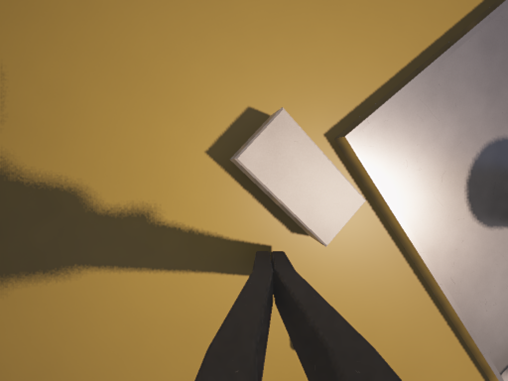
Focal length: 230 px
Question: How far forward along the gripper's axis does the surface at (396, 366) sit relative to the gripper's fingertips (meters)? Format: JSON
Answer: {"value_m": 0.037}

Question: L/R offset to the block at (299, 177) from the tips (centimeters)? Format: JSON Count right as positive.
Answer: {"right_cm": 1.5}

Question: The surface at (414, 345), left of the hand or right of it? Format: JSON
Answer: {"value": "right"}

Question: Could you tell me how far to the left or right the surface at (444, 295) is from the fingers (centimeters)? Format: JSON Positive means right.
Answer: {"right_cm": 13.5}

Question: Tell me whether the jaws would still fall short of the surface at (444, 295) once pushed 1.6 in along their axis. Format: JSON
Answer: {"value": false}

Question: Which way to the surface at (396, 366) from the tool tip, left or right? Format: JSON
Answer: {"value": "right"}

